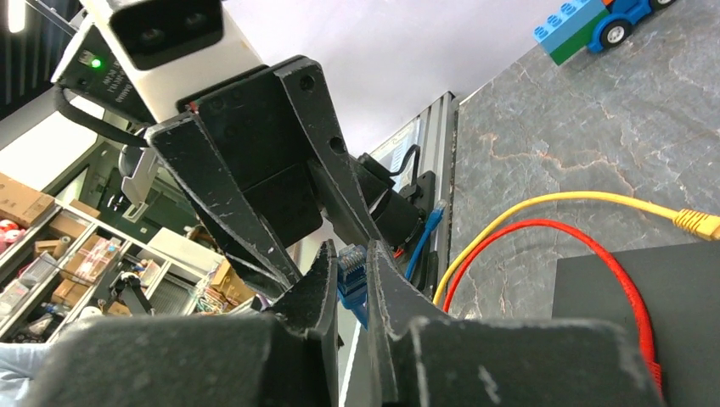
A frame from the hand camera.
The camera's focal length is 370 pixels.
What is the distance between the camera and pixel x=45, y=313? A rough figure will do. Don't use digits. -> two hundred seventy-seven centimetres
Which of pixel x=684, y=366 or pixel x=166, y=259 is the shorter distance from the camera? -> pixel x=684, y=366
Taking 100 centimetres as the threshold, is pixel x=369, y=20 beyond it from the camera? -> no
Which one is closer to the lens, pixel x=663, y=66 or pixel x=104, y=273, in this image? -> pixel x=663, y=66
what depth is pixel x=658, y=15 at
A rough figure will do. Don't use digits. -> thirty-six centimetres
